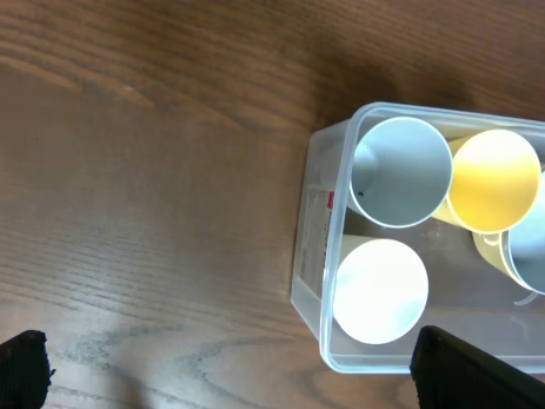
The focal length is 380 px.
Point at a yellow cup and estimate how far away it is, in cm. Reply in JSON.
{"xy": [487, 204], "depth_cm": 30.1}
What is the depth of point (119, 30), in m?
0.303
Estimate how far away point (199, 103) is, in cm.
32.1
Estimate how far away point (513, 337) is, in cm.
40.8
